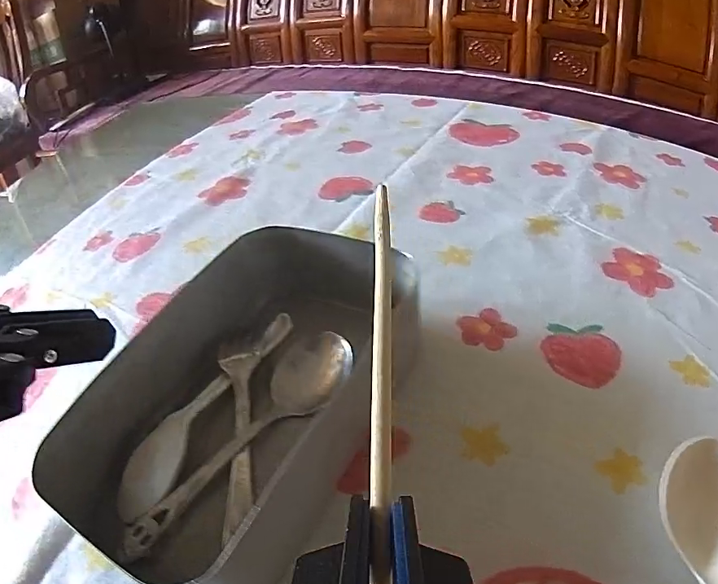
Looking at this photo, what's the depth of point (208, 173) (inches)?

About 21.4 inches from the camera.

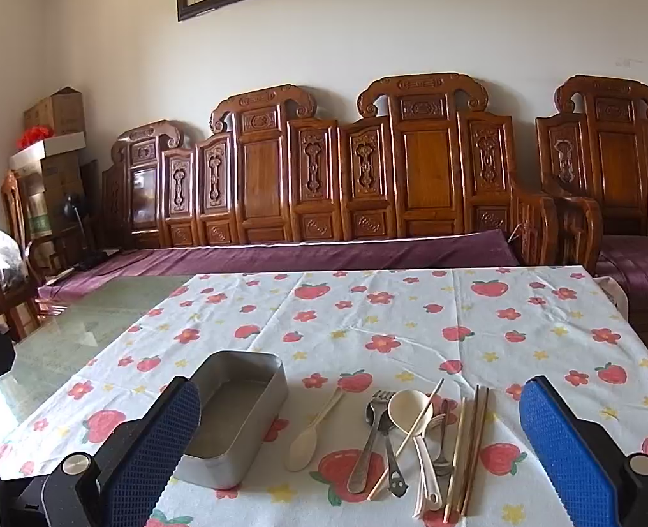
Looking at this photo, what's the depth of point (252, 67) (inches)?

About 64.1 inches from the camera.

